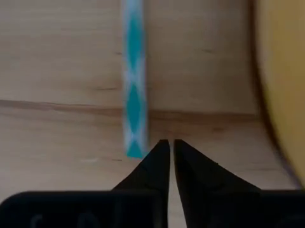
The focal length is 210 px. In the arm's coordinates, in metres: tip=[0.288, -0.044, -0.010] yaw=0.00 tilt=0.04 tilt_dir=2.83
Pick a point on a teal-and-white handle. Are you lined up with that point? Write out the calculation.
Teal-and-white handle: at (134, 76)
Going straight down, the gripper lands at: (172, 144)
Offset right in the picture ≈ -0.020 m
Offset up in the picture ≈ 0.039 m
Picture right, in the arm's axes = (cos(yaw), sin(yaw)) = (cos(0.00), sin(0.00)) = (1.000, 0.000)
Picture up, in the arm's axes = (-sin(yaw), cos(yaw)) = (0.000, 1.000)
Move = offset right × picture right + offset up × picture up = -0.020 × (1.000, 0.000) + 0.039 × (0.000, 1.000) = (-0.020, 0.039) m
New position = tip + move = (0.288, -0.044) + (-0.020, 0.039) = (0.268, -0.005) m
Distance to move = √((-0.020)² + 0.039²) = 0.044 m
Lined up (within 0.02 m)? 0.044 ≥ 0.02, so no
